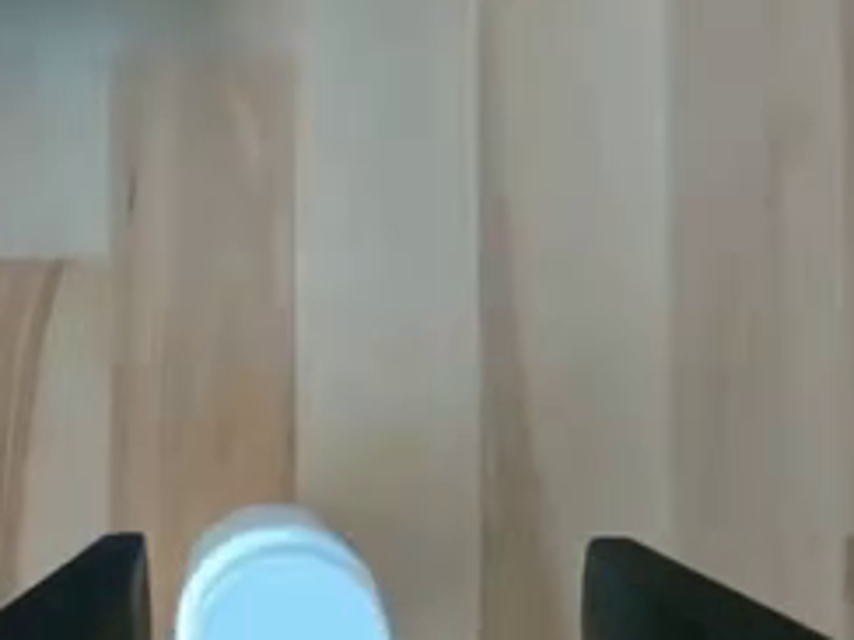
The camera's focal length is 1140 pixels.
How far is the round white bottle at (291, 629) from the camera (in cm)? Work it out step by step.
True span ≈ 3.8 cm
Edges: (176, 629), (390, 629)
Span in pixels = 390 - 176 = 214 px
Depth = focal length × true span / span in pixels = 1140 × 3.8 / 214 = 20.2 cm
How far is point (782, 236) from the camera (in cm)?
27.8
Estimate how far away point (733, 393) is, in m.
0.28
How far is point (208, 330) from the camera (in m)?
0.27
